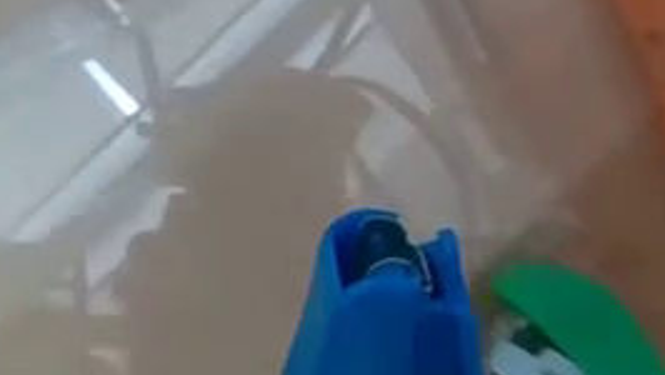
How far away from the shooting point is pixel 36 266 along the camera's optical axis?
13.5 cm

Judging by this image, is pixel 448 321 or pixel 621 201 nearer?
pixel 448 321

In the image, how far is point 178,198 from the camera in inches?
5.40

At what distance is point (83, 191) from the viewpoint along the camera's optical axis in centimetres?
13.5

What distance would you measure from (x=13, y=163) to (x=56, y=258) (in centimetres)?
1.7

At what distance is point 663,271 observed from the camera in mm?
147

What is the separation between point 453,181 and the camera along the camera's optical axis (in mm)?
142

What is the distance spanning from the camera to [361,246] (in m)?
0.092

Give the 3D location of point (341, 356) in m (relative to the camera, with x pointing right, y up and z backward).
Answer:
(0.001, -0.018, -0.086)

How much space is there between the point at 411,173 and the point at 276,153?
0.023m

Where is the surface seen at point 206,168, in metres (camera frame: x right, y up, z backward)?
(-0.022, 0.003, -0.137)

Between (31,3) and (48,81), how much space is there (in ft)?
0.041

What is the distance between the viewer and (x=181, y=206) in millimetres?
137

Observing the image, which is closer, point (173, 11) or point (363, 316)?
point (363, 316)

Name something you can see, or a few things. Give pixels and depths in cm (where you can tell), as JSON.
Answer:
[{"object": "clear container", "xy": [51, 263]}, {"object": "blue stapler remover", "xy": [356, 366], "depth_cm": 8.6}]

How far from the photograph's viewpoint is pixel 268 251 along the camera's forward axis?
13.9 centimetres
